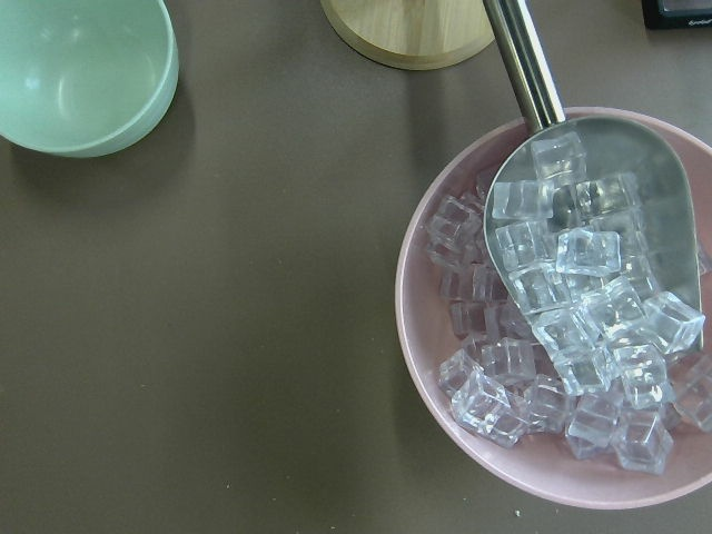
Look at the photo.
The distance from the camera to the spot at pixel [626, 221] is 0.27 m.
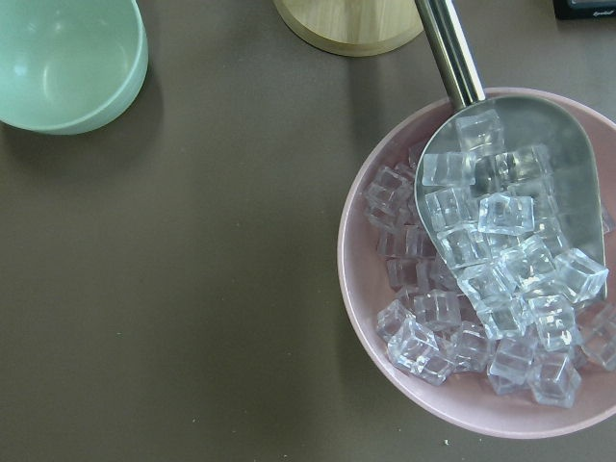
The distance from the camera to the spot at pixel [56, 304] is 0.36 m.
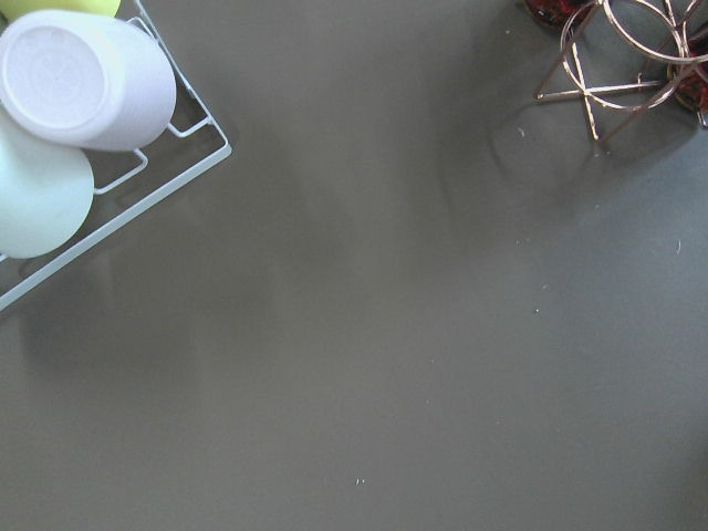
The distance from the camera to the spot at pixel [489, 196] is 0.39 m.
